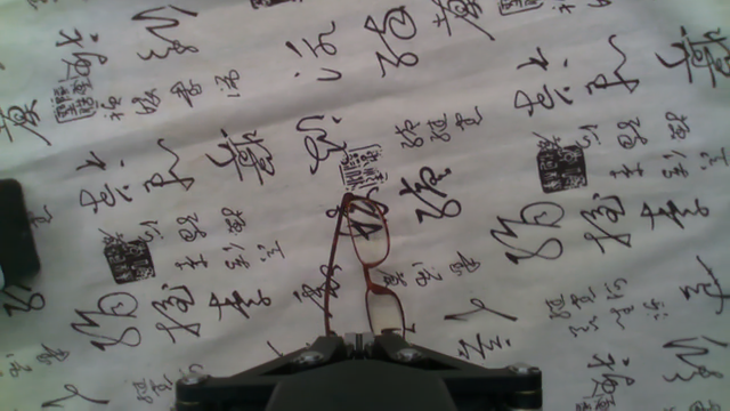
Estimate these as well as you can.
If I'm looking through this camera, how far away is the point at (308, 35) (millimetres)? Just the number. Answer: 340
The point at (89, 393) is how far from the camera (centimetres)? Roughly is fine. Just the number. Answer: 38
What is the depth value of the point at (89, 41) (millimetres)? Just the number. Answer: 344
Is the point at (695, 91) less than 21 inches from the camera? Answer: Yes.
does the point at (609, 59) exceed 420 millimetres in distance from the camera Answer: No.
